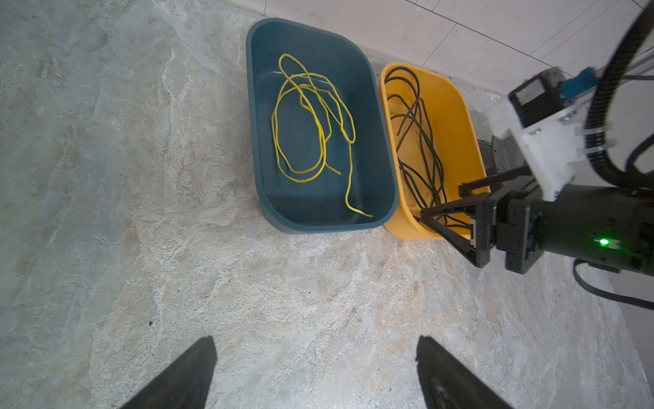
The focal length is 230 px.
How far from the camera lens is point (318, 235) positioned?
291 mm

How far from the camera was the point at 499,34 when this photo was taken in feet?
1.445

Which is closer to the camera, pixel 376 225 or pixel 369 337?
pixel 376 225

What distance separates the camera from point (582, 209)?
0.171 m

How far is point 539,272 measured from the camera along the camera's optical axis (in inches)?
16.76

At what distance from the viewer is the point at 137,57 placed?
0.269 m

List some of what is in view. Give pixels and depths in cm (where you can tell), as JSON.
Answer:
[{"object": "blue bin", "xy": [255, 106]}, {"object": "thin yellow-green cord", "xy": [318, 125]}, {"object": "yellow bin", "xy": [460, 106], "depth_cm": 37.5}]

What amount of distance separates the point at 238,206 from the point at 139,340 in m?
0.147

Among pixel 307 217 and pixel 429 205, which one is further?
pixel 429 205

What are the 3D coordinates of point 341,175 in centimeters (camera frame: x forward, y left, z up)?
(32.2, -3.6, 5.6)

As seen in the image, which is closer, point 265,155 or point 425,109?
point 265,155

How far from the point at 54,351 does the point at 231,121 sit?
0.262m

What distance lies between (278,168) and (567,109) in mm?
261

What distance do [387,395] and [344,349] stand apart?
0.074 m

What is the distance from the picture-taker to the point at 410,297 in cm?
31.4

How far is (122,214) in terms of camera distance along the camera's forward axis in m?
0.224

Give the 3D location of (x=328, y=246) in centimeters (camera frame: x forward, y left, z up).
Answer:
(29.2, -1.7, -3.4)

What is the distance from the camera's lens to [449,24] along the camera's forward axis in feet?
1.365
